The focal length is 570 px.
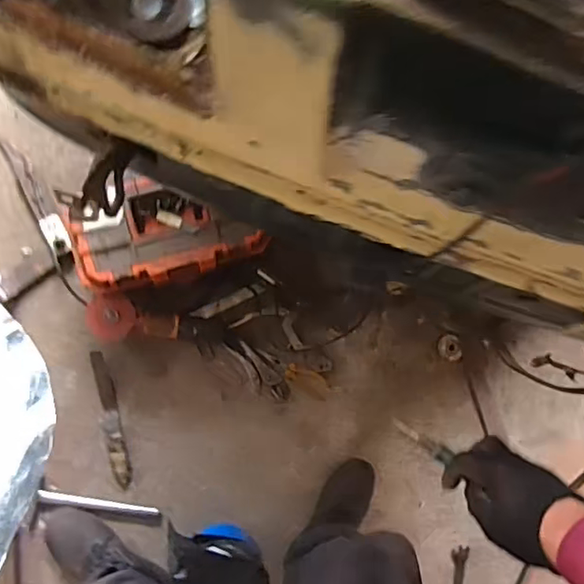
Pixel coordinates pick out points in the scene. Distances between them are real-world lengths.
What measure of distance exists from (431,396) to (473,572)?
0.456 meters

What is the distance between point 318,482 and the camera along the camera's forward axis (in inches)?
53.86

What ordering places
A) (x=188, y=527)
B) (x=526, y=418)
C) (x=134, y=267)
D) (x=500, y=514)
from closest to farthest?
(x=500, y=514) → (x=134, y=267) → (x=188, y=527) → (x=526, y=418)

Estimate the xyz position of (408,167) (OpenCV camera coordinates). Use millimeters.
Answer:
(109, -116, 536)

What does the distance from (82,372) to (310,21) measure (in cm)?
112.1

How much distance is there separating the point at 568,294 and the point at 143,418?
101.8 cm

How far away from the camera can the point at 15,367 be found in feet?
2.285

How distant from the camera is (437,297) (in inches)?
56.25

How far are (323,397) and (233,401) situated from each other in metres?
0.220

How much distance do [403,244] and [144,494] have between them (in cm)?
100.6

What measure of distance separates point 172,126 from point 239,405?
929mm

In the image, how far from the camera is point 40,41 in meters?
0.513

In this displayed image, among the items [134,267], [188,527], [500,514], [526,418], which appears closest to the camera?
[500,514]

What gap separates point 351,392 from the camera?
55.14 inches

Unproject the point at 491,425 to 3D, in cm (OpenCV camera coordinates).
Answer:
(52.2, 35.0, 145.1)

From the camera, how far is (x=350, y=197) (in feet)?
1.801

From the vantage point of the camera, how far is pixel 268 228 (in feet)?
4.573

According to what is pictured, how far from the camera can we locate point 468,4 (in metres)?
0.371

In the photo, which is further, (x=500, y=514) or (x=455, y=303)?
(x=455, y=303)

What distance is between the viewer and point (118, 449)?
1.314m

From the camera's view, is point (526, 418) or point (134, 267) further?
point (526, 418)

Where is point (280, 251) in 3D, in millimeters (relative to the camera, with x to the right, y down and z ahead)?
(-26, -99, 1407)

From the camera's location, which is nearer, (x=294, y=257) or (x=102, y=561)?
(x=102, y=561)
